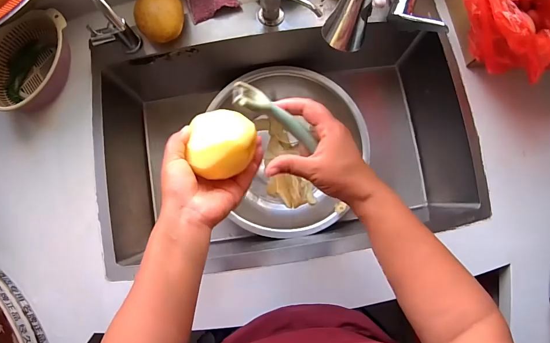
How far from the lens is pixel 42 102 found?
1.808 ft

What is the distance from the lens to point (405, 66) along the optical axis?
0.756m

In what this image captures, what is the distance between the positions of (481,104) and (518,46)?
18.2 centimetres

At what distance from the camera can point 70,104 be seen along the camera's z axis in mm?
563

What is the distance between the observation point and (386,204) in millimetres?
361

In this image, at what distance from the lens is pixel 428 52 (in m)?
0.644

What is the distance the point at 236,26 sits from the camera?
0.596m

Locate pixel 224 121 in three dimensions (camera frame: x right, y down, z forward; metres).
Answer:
(-0.054, -0.055, 0.386)

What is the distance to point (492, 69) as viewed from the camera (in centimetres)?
49.0

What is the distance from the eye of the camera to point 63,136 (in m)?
0.560

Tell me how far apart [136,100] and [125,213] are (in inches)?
10.98

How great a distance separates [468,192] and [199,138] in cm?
49.8

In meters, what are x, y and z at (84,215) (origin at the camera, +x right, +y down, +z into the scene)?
(-0.322, 0.076, 0.544)

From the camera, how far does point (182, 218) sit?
1.134ft

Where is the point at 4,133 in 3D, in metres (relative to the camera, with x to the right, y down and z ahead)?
(-0.524, -0.076, 0.551)
